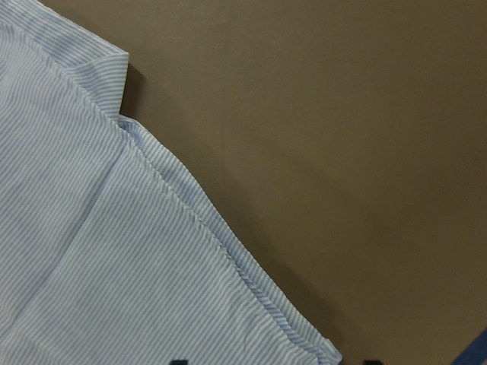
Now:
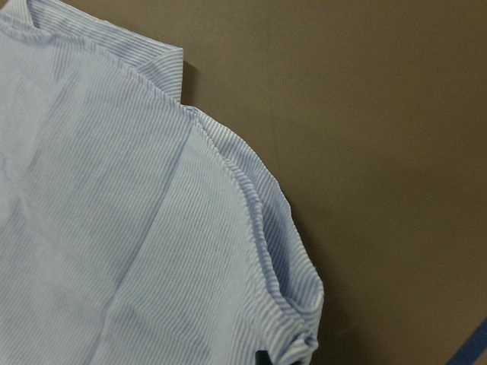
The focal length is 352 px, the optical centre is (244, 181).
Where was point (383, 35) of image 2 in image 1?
[350, 62]
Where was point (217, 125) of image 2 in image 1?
[158, 146]
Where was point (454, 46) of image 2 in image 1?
[426, 84]
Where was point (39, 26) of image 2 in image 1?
out of view
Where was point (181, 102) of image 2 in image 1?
[120, 113]
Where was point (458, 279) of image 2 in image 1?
[404, 347]
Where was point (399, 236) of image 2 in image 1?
[344, 292]
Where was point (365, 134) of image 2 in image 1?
[319, 172]
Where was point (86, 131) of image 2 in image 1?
[6, 135]
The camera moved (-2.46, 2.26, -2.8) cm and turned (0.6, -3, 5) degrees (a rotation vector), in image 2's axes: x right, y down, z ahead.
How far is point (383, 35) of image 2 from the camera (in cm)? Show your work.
In image 1: (350, 62)
Lens distortion: small
Without the rotation = (350, 62) rotated by (-0.6, 3, -5) degrees = (359, 54)
Disparity in x = 359 - 383 = -24 px
Pixels from centre = 359 - 244 = 115 px
Depth = (focal length * move right - pixels from centre * move ahead) / disparity = (352 * (-2.46) - 115 * (-2.8)) / (-24) = (-865.92 - (-322)) / (-24) = -543.92 / (-24) = 22.7 cm
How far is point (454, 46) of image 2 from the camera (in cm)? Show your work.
In image 1: (426, 84)
Lens distortion: small
Without the rotation = (426, 84) rotated by (-0.6, 3, -5) degrees = (440, 69)
Disparity in y = 69 - 46 = 23 px
Pixels from centre = 69 - 181 = -112 px
Depth = (focal length * move down - pixels from centre * move ahead) / disparity = (352 * 2.26 - (-112) * (-2.8)) / 23 = (795.52 - 313.6) / 23 = 481.92 / 23 = 21.0 cm
